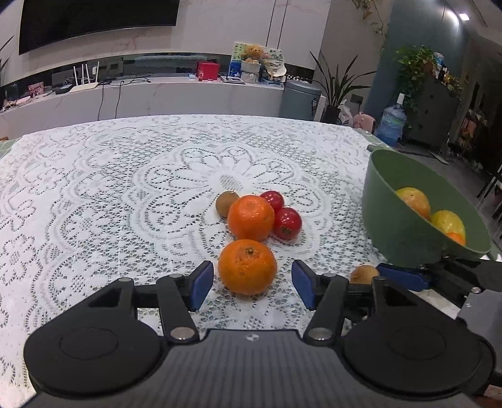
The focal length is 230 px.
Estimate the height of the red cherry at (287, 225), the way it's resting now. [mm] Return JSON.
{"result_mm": 27}
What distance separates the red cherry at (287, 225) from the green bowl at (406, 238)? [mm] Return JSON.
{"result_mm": 116}
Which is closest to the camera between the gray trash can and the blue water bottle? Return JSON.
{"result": "gray trash can"}
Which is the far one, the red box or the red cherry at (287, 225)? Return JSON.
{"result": "red box"}
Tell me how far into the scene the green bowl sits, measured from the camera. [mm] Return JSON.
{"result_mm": 182}
